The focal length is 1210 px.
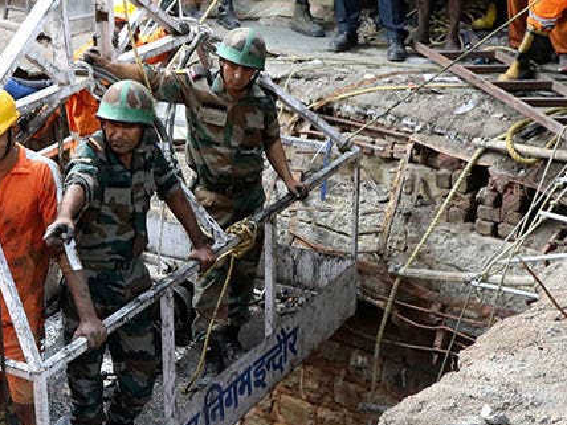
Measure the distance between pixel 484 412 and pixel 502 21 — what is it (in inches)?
237

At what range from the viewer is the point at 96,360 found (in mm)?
5950

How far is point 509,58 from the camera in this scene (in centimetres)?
941

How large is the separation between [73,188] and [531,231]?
3.27 meters

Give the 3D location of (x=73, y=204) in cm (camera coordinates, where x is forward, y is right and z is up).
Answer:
(551, -97, 4)

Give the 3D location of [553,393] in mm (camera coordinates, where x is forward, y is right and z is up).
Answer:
(5088, 1098, -741)

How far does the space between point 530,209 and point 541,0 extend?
6.15ft

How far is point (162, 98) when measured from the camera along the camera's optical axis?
21.8 ft

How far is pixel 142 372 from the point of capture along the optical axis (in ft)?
20.5

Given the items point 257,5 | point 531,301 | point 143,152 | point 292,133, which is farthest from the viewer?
point 257,5

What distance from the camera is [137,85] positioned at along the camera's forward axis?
5815mm

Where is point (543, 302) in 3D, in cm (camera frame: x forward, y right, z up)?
(621, 130, -45)

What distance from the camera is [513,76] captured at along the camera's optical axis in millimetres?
8896

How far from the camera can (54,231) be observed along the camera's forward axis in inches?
211

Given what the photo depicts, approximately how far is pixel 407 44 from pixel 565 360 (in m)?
5.00

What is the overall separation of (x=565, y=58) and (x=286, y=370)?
11.5ft

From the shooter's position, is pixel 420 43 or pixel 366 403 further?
pixel 420 43

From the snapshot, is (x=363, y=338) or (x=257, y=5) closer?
(x=363, y=338)

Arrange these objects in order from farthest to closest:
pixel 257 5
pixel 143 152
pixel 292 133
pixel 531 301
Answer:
pixel 257 5 → pixel 292 133 → pixel 531 301 → pixel 143 152

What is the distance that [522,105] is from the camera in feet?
26.8

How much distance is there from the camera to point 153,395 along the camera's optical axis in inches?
269

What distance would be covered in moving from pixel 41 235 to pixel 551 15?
15.0ft

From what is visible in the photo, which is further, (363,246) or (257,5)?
(257,5)
